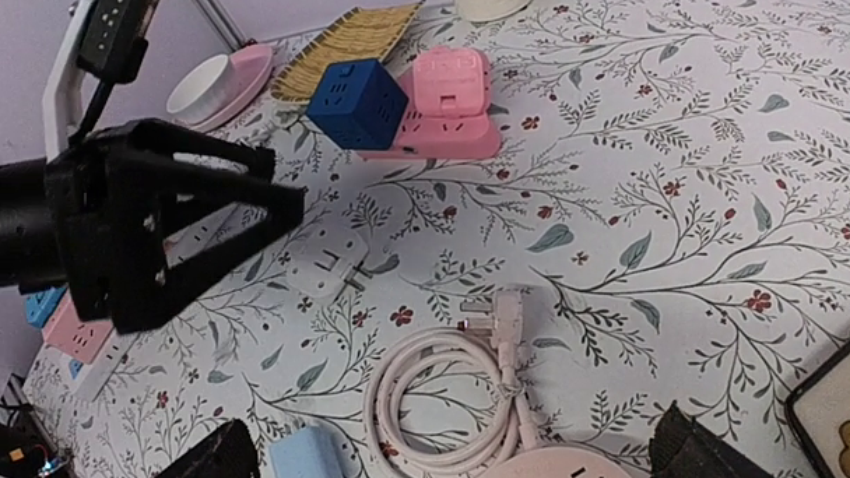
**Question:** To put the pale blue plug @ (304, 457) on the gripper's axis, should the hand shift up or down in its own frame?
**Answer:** down

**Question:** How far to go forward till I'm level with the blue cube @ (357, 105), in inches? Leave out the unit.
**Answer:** 12.2

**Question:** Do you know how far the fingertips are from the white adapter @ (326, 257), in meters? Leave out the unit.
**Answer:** 0.324

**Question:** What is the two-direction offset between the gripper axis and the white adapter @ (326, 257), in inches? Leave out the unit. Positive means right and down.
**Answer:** (-4.1, 4.8)

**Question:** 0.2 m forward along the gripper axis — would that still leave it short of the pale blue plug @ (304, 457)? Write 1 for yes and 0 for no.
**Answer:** 0

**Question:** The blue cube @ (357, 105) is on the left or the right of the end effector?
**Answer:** left

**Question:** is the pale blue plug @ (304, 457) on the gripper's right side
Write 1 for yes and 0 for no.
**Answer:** 0

